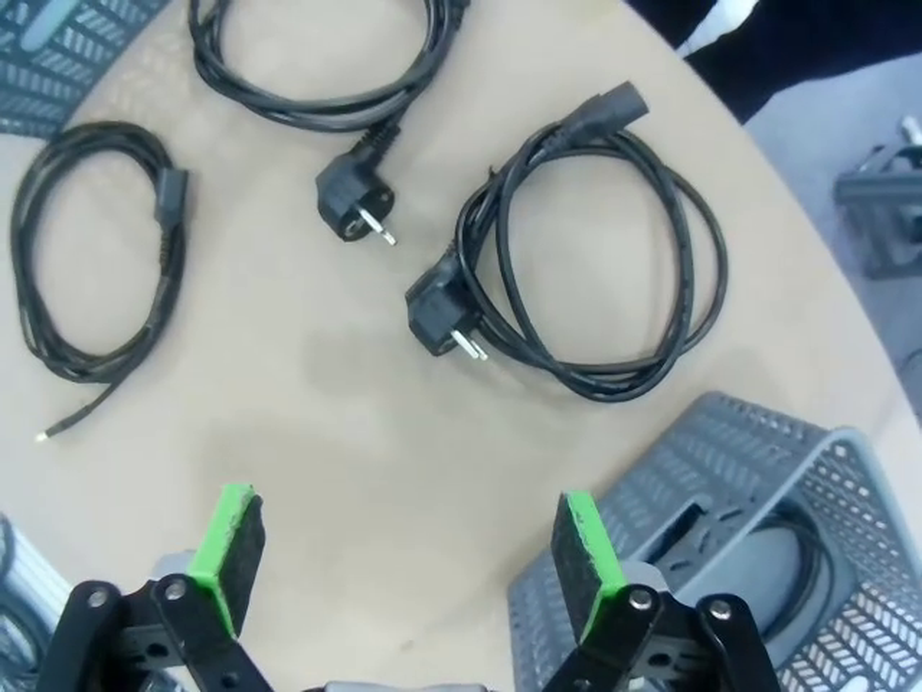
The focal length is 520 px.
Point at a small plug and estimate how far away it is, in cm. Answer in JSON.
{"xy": [442, 313], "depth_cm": 26.3}
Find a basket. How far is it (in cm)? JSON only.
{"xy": [735, 457], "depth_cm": 23.4}
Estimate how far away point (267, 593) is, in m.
0.322
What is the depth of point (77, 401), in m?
0.293
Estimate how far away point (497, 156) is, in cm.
27.9
